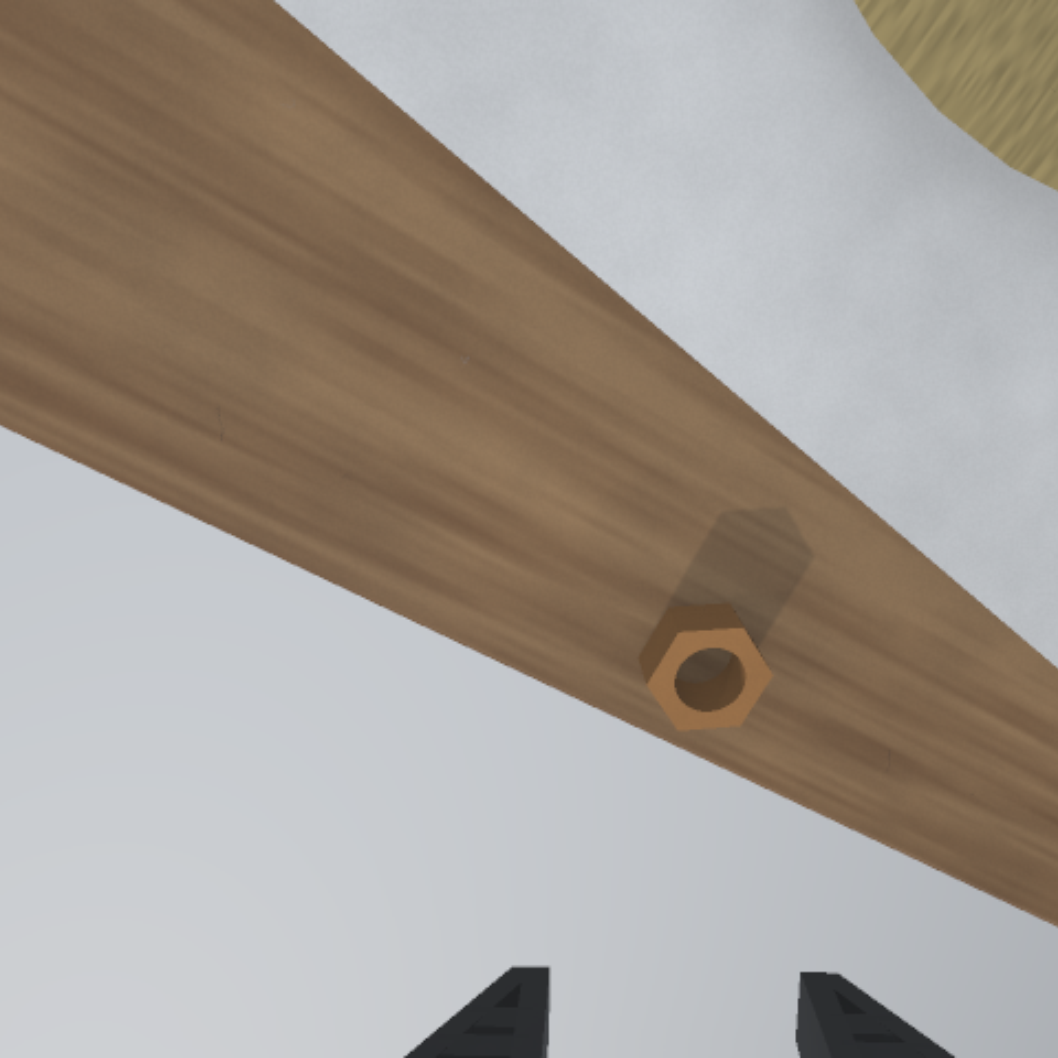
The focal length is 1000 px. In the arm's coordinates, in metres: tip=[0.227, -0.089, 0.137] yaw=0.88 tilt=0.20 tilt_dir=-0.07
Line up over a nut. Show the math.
Nut: pixel (715, 693)
Spot straight below the gripper: (577, 577)
Gap right in the image ≈ 0.033 m
Gap up in the image ≈ -0.027 m
Image right, in the arm's axes = (cos(yaw), sin(yaw)) = (cos(0.88), sin(0.88)) = (0.637, 0.771)
Image up, in the arm's axes = (-sin(yaw), cos(yaw)) = (-0.771, 0.637)
Move = gap right × image right + gap up × image up = 0.033 × (0.637, 0.771) + (-0.027) × (-0.771, 0.637) = (0.042, 0.008) m
Target = tip + move = (0.227, -0.089) + (0.042, 0.008) = (0.269, -0.081) m
Length of the move = √(0.042² + 0.008²) = 0.043 m
Lined up before the move (within 0.02 m)? 0.043 ≥ 0.02, so no
